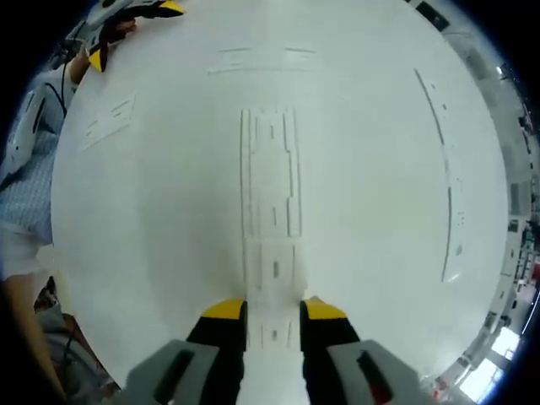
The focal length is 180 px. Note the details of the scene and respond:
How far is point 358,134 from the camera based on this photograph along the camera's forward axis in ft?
0.404

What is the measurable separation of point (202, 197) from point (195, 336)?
0.298 feet

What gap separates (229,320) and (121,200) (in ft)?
0.447

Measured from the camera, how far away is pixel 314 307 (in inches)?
3.55

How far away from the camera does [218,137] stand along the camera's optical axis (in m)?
0.119

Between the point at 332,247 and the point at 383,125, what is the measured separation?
12.2cm

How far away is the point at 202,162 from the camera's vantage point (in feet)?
0.390

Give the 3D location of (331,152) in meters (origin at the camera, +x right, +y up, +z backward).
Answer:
(0.045, 0.048, -0.123)

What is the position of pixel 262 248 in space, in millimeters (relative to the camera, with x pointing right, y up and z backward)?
(-6, -23, -124)

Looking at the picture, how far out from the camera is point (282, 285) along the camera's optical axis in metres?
0.125

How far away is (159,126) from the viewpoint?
4.54 inches

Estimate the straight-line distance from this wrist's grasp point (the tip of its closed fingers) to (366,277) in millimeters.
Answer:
69

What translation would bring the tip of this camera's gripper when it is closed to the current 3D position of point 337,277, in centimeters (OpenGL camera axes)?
(4.1, 0.7, 0.0)

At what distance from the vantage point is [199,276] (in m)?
0.123

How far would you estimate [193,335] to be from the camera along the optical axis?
62 mm

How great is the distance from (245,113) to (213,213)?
79 mm

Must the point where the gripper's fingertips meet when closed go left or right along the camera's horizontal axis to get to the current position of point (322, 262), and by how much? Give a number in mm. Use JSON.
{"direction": "right", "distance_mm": 27}

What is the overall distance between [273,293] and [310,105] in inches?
5.89

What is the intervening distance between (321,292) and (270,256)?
52 millimetres

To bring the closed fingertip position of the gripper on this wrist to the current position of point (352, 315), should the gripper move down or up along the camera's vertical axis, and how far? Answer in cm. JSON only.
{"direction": "down", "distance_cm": 3.4}

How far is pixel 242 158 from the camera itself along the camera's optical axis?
12.0 centimetres

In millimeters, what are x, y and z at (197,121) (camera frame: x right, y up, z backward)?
(-58, 75, -117)
